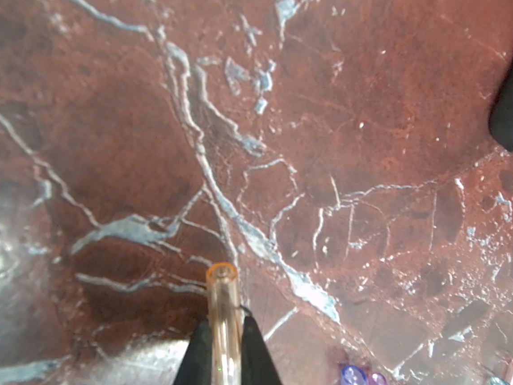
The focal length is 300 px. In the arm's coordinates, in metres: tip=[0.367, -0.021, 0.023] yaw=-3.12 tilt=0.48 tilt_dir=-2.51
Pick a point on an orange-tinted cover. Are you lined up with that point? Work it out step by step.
Orange-tinted cover: at (223, 338)
Where the gripper would land: (225, 328)
Error right in the picture ≈ -0.001 m
Error up in the picture ≈ -0.003 m
Picture right, in the arm's axes = (cos(yaw), sin(yaw)) = (cos(-3.12), sin(-3.12)) = (-1.000, -0.022)
Picture up, in the arm's axes = (-sin(yaw), cos(yaw)) = (0.022, -1.000)
Move = error right × picture right + error up × picture up = -0.001 × (-1.000, -0.022) + (-0.003) × (0.022, -1.000) = (0.001, 0.003) m
Goal = tip + move = (0.367, -0.021) + (0.001, 0.003) = (0.368, -0.018) m
Distance to move = √(0.001² + 0.003²) = 0.003 m
Lined up (within 0.02 m)? 0.003 < 0.02, so yes
